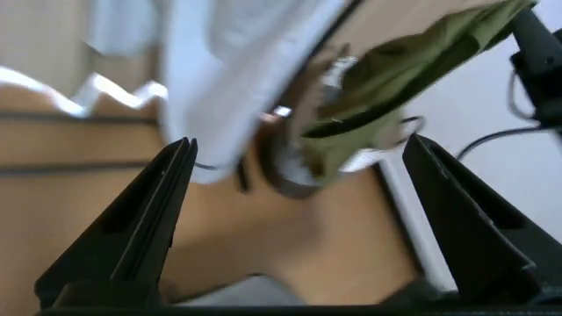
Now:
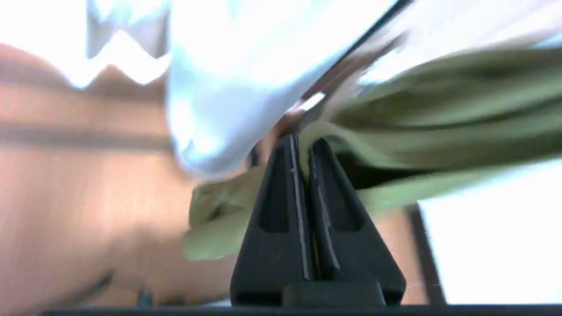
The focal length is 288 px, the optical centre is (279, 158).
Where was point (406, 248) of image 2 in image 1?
[385, 230]
